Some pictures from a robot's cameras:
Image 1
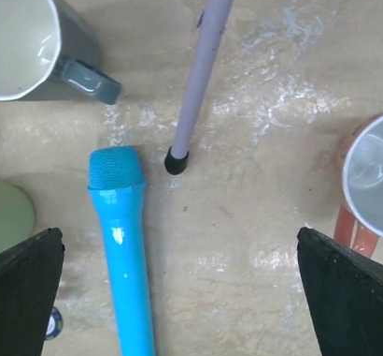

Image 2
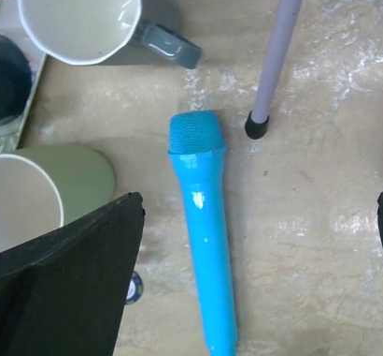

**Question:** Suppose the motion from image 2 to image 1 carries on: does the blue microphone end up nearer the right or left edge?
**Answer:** left

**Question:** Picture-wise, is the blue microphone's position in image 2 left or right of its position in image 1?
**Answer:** right

